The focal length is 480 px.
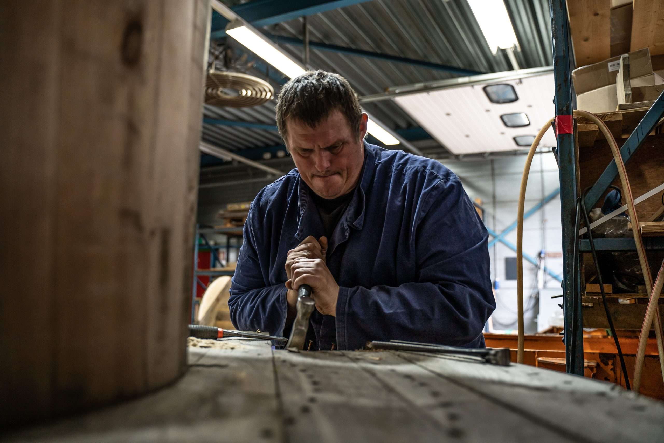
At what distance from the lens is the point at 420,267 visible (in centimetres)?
165

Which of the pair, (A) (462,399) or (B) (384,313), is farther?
(B) (384,313)

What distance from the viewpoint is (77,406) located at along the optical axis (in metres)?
0.53

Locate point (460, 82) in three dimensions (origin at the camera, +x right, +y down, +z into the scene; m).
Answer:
(1.52, -1.65, 5.66)

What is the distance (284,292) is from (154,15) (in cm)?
123

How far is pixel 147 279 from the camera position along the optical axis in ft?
1.94

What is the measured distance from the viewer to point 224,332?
4.58ft

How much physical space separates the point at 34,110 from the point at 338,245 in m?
1.32

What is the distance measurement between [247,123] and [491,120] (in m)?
4.37

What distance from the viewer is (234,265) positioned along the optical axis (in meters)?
9.18

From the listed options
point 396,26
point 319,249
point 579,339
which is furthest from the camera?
point 396,26

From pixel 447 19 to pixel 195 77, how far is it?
242 inches

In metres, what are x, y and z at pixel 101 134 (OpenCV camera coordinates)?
(-0.27, -0.10, 0.55)

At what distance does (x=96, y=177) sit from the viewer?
1.79 ft

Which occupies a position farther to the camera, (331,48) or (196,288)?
(196,288)

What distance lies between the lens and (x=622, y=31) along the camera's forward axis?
2852 millimetres

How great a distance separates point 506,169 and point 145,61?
10774 mm

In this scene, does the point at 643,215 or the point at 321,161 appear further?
the point at 643,215

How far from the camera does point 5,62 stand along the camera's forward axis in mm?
521

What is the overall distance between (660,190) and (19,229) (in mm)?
2414

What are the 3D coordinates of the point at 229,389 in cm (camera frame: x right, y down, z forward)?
(-13, 22, 62)

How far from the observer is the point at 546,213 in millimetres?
9867

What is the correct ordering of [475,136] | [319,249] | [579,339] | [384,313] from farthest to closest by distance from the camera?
[475,136], [579,339], [319,249], [384,313]
